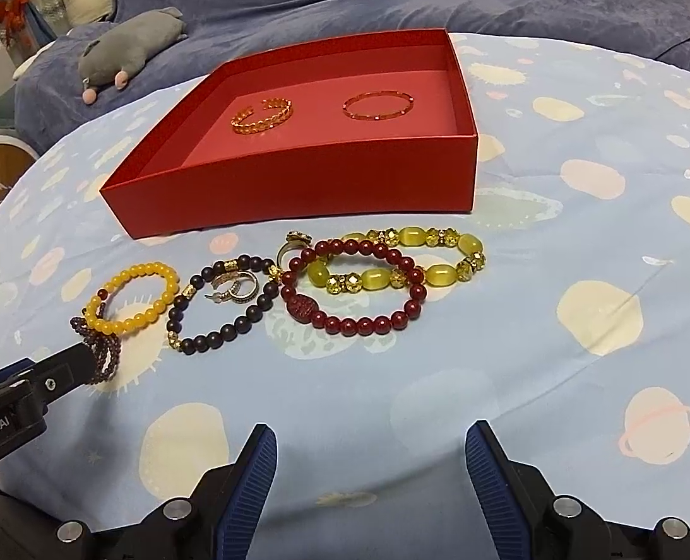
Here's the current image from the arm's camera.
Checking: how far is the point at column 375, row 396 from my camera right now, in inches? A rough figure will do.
About 6 in.
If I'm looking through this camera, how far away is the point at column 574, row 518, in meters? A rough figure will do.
About 0.06 m.
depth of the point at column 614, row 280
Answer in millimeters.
About 165 mm.
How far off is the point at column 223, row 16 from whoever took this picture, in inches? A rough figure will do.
About 45 in.
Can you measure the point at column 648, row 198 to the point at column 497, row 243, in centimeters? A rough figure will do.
About 13 cm.
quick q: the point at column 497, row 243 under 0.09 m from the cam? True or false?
False.
